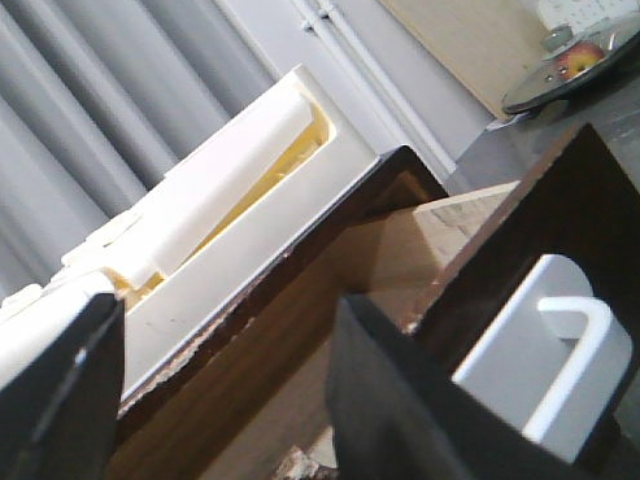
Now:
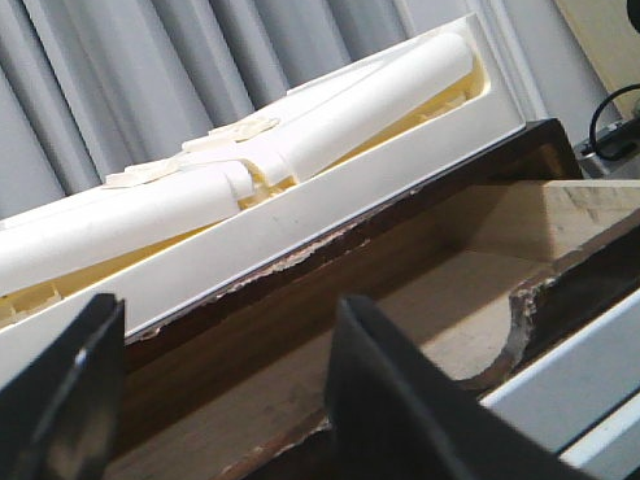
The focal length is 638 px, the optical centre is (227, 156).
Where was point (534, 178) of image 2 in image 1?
[405, 206]
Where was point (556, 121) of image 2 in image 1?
[407, 148]
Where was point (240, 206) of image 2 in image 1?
hidden
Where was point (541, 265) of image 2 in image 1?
[437, 289]
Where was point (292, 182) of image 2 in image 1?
[160, 278]
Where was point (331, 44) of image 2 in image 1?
[211, 113]
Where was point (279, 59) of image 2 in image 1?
[164, 139]
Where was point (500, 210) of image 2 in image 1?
[385, 245]
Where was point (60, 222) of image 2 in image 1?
out of view
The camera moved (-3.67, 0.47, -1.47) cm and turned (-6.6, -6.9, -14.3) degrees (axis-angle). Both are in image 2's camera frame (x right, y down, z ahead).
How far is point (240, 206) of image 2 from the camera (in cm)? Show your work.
Same point in image 1: hidden, so can't triangulate
Estimated depth ≈ 31.3 cm
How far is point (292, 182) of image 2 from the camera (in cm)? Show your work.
Same point in image 1: (160, 278)
Lens distortion: small
Without the rotation = (160, 278) rotated by (6.6, 6.9, 14.3) degrees = (218, 193)
Disparity in x = 218 − 292 = -74 px
Pixels from centre = 218 − 227 = -9 px
Depth = (focal length × move right − pixels from centre × move ahead) / disparity = (638 × (-3.67) − (-9) × (-1.47)) / (-74) = (-2341.46 − 13.23) / (-74) = -2354.69 / (-74) = 31.8 cm
